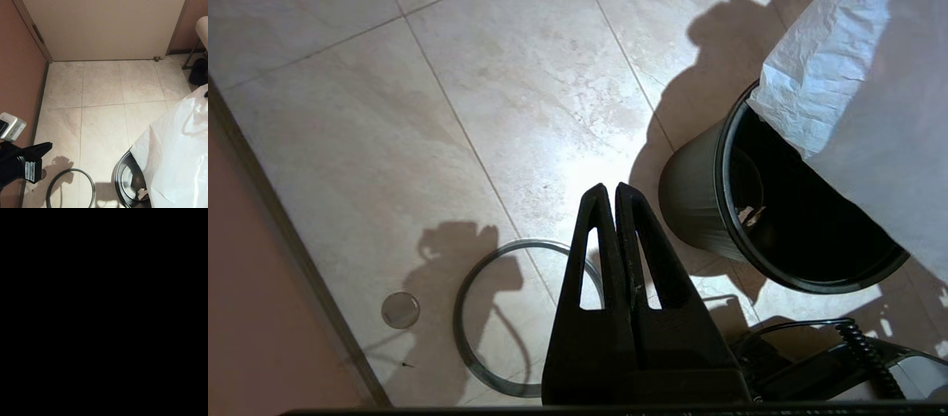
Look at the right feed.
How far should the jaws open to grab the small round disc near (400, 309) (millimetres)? around 61 millimetres
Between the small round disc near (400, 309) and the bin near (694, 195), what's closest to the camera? the bin
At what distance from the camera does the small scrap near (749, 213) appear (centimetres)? around 64.8 centimetres
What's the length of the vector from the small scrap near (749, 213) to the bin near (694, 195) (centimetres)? around 21.5 centimetres
